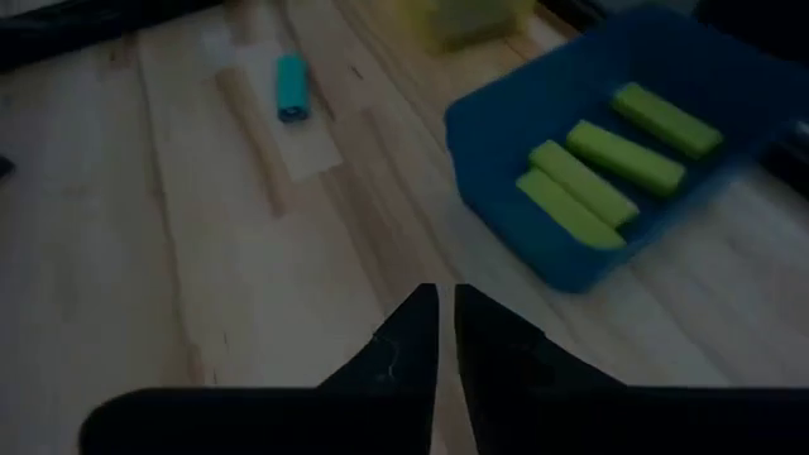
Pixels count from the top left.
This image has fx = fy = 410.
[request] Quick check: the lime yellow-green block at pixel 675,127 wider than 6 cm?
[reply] No
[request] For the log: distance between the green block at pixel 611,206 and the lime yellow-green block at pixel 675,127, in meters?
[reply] Somewhere around 0.087 m.
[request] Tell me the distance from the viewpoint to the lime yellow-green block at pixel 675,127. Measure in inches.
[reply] 11.1 in, roughly.
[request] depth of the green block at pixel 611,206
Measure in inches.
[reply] Around 9.9 in.
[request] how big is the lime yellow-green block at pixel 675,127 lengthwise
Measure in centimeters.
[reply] That's around 7.4 cm.
